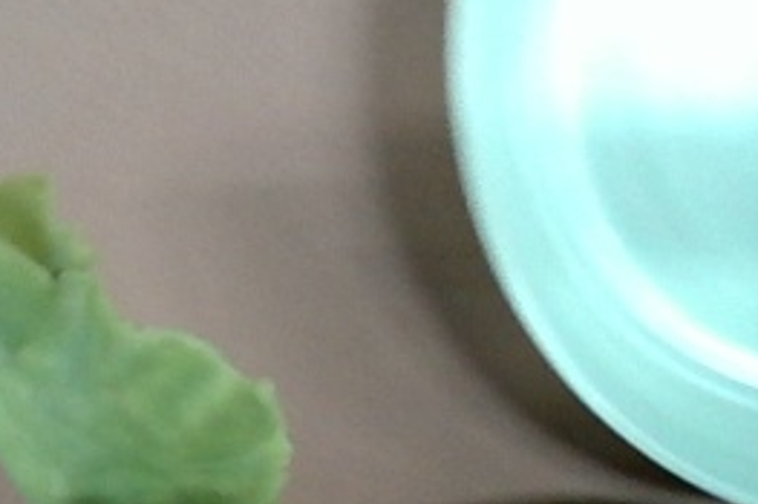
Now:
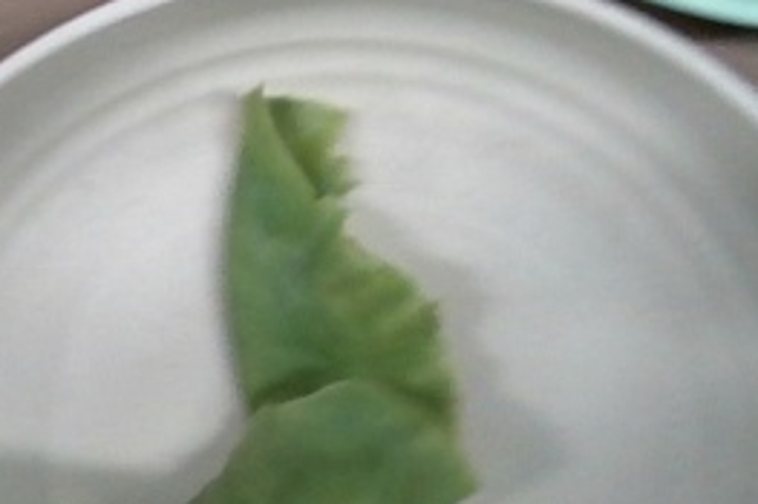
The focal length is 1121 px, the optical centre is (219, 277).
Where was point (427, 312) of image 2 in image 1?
moved
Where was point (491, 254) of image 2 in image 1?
out of view
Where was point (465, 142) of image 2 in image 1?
out of view
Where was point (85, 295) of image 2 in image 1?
out of view
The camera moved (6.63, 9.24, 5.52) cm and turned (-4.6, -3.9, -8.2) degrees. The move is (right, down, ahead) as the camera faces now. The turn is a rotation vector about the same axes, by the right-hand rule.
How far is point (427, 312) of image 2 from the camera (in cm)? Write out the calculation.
Match in image 1: it moved, so can't triangulate
Depth ≈ 18.7 cm
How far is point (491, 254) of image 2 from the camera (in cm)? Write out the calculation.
Match in image 1: out of view, so can't triangulate
Depth ≈ 19.5 cm
